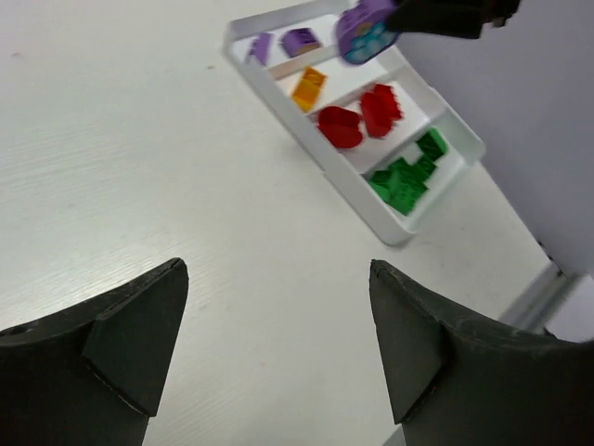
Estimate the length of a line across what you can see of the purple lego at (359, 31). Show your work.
Real size ≈ 4.5 cm
Edges: (336, 34), (386, 29)
Size in the image = √((386 − 336)² + (34 − 29)²) = 50 px
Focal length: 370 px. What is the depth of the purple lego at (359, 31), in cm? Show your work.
Distance from the camera = focal length × real size / size in the image = 370 × 4.5 / 50 = 33.3 cm
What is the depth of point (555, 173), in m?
0.601
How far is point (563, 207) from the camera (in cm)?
61.0
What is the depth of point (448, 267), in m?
0.503
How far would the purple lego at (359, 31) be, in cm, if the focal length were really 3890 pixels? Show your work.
Distance from the camera = focal length × real size / size in the image = 3890 × 4.5 / 50 = 350.1 cm
